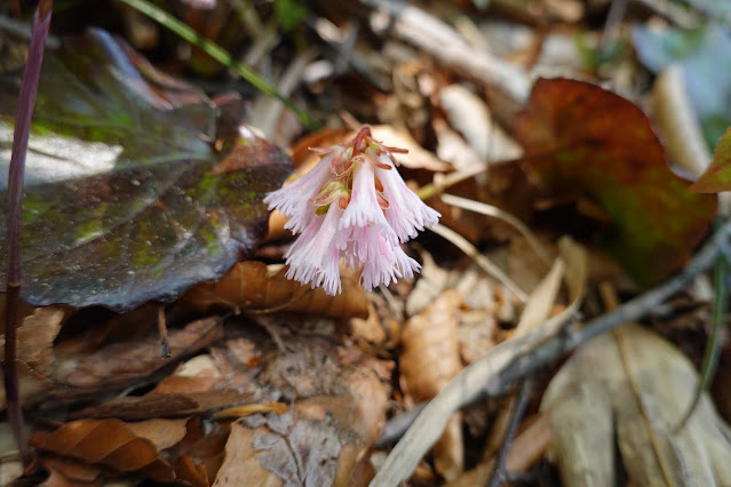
Input: What depth would a depth sensor at the camera report for the bell-shaped flower at [351, 216] in centimeters? A rough figure will do. Reply in plain English.
Output: It's 11 centimetres away.
Input: How much distance separates the camera from the dry brown leaf at [436, 369] in centimeters? A rough figure will do. Reply in plain English.
Output: It's about 14 centimetres away.
